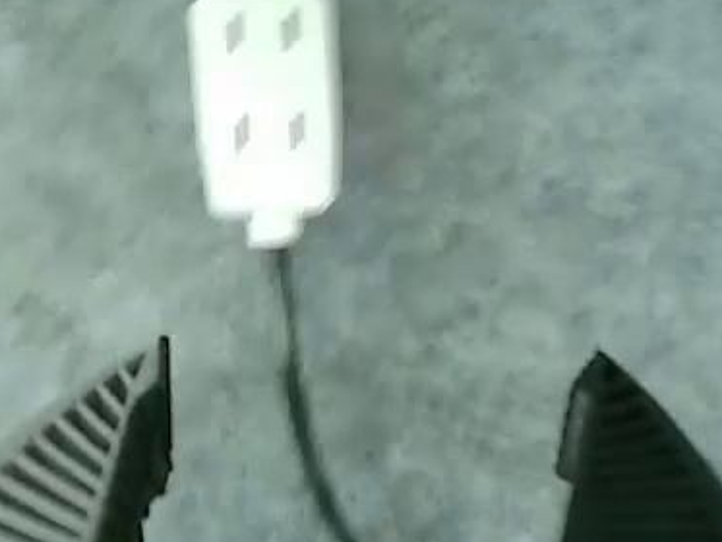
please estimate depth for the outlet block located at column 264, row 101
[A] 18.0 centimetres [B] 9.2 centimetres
[A]
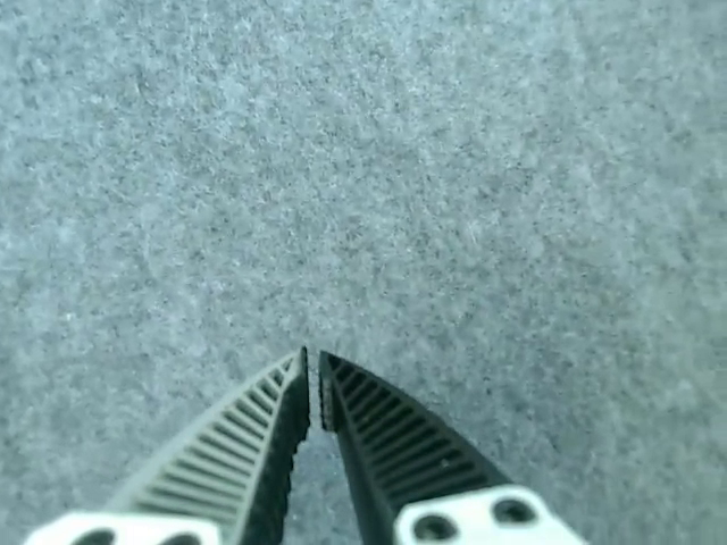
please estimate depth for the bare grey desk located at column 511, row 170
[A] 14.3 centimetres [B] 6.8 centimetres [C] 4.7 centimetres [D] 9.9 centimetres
[A]
